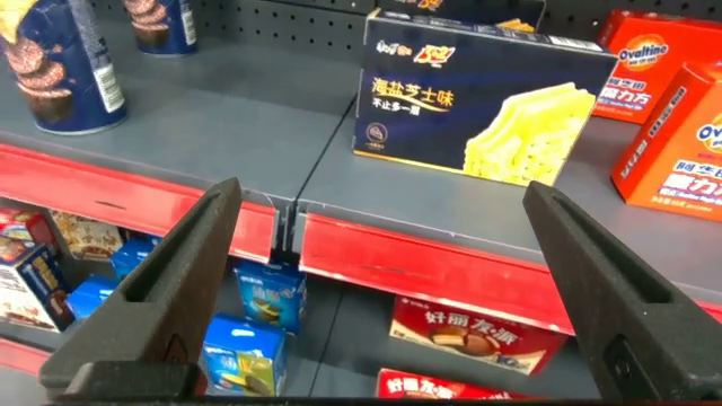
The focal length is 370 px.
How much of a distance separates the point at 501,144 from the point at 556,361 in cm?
54.7

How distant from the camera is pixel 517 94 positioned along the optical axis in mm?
276

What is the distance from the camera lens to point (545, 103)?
10.78 inches

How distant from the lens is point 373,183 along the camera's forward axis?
0.298 m

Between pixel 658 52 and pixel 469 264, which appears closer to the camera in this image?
pixel 469 264

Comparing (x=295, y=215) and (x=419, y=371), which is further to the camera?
(x=419, y=371)

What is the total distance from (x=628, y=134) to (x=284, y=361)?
21.60 inches

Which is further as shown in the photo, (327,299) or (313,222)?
(327,299)

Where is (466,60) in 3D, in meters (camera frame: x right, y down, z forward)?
(0.078, -0.104, 0.270)

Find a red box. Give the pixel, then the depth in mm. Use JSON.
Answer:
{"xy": [480, 332], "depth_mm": 614}

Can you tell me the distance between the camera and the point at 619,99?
422 millimetres

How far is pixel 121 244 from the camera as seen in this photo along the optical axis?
0.704 metres

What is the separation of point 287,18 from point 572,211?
1.560 feet

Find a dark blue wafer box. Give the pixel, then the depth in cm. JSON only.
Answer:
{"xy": [485, 102], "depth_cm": 28.4}

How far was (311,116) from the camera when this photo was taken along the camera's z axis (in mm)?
374

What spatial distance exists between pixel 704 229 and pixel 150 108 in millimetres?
485

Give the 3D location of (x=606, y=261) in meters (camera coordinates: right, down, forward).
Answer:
(0.059, 0.014, 0.089)

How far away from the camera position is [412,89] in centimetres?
29.1

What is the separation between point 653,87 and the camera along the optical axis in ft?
1.334
